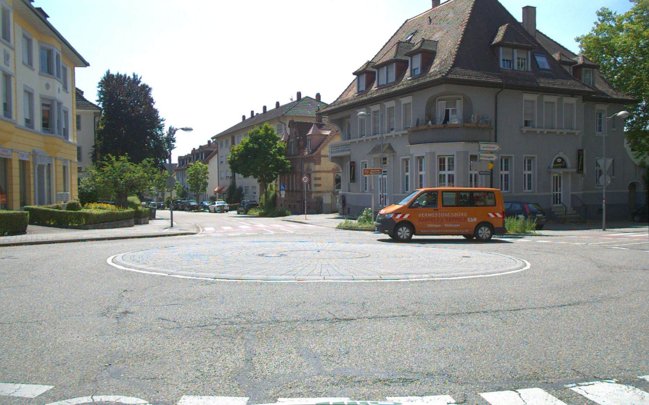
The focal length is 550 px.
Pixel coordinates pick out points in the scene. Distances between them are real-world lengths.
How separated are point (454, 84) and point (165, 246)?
21660 mm

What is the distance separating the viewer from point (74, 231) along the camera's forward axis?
2297 cm

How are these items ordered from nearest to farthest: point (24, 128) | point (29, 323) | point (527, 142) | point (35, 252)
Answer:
point (29, 323) → point (35, 252) → point (24, 128) → point (527, 142)

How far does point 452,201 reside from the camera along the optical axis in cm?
2015

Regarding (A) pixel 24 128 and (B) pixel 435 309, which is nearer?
(B) pixel 435 309

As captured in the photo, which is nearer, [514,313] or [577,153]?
[514,313]

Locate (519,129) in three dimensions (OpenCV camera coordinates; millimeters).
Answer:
(12086, -4261, 34820)

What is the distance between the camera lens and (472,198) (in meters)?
21.6

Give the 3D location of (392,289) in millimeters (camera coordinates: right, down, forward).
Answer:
(974, 1326, 8433)

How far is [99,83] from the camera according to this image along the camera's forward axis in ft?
186

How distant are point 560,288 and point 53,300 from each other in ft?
25.5

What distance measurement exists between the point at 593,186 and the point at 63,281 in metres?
39.0

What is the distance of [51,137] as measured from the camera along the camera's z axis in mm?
34417

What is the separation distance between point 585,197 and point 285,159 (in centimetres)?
3033

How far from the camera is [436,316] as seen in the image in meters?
6.69

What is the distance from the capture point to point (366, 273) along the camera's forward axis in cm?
973

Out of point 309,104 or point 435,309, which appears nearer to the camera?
point 435,309

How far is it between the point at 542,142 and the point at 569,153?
258 cm

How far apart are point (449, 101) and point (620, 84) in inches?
862

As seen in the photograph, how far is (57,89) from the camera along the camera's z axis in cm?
3510

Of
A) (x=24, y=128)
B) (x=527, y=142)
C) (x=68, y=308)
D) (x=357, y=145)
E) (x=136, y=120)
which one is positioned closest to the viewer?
(x=68, y=308)

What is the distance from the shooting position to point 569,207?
36759mm

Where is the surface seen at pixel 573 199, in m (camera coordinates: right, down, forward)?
(16.58, 0.03, 37.11)
